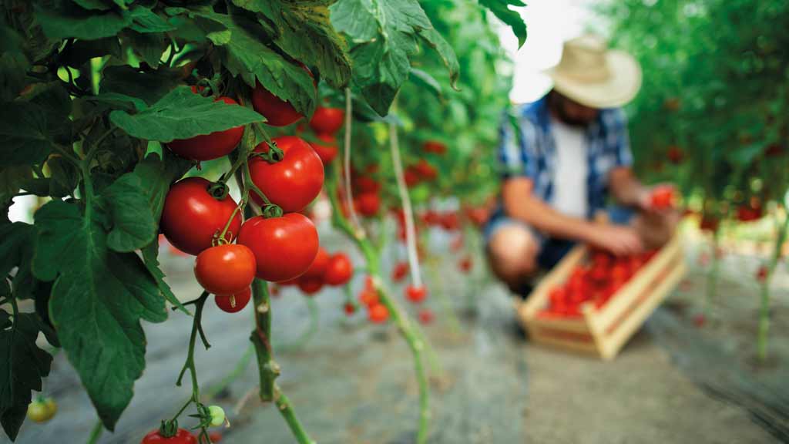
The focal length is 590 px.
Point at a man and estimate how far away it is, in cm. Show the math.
Pixel: (572, 170)
Opposite edges: (523, 294), (603, 42)
Size in pixels = sqrt((603 - 523)^2 + (294 - 42)^2) = 264 px
True size: about 83.1 cm
Depth = focal length * true size / size in pixels = 590 * 83.1 / 264 = 185.7 cm
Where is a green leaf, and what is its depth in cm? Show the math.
Pixel: (96, 302)
Opposite edges: (66, 202), (126, 406)
Size in pixels = sqrt((126 - 66)^2 + (406 - 202)^2) = 213 px
True size: about 19.5 cm
Depth = focal length * true size / size in pixels = 590 * 19.5 / 213 = 54.0 cm
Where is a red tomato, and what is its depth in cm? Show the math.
Pixel: (281, 245)
Opposite edges: (238, 236), (317, 253)
Size in pixels = sqrt((317 - 238)^2 + (253 - 236)^2) = 81 px
True size: about 8.1 cm
Depth = focal length * true size / size in pixels = 590 * 8.1 / 81 = 59.0 cm
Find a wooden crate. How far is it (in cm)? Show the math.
Pixel: (609, 317)
Opposite edges: (529, 334), (684, 273)
Size in pixels = sqrt((684 - 529)^2 + (334 - 273)^2) = 167 px
True size: about 44.2 cm
Depth = focal length * true size / size in pixels = 590 * 44.2 / 167 = 156.2 cm
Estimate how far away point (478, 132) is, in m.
1.636
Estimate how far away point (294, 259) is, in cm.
59.5
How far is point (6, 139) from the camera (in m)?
0.561
